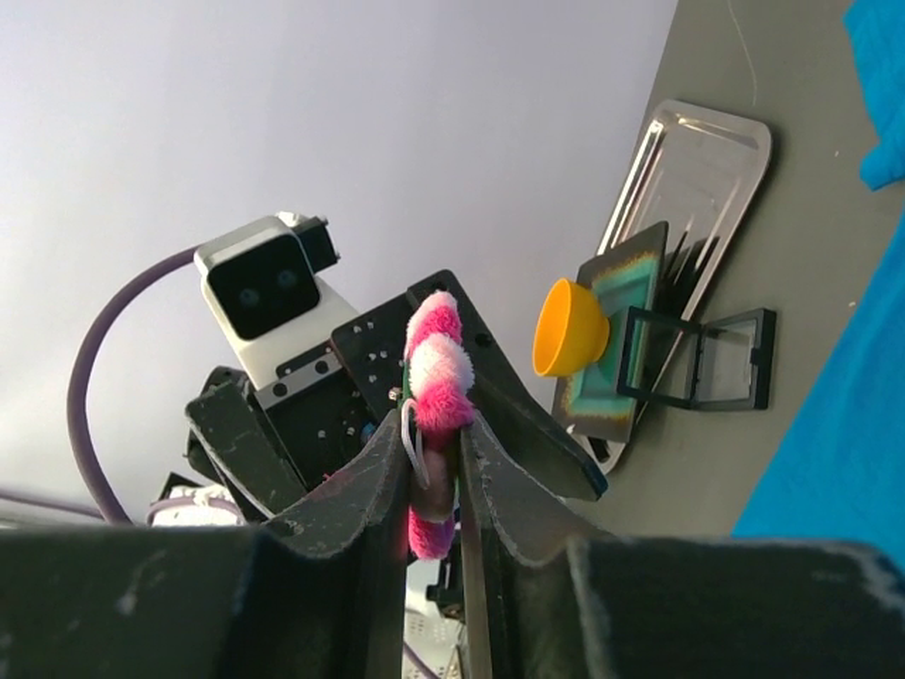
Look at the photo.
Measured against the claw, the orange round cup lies right.
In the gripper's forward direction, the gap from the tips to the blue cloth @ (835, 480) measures five centimetres.
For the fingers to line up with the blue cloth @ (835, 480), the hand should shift twenty-one centimetres right.
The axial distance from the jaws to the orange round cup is thirty centimetres.
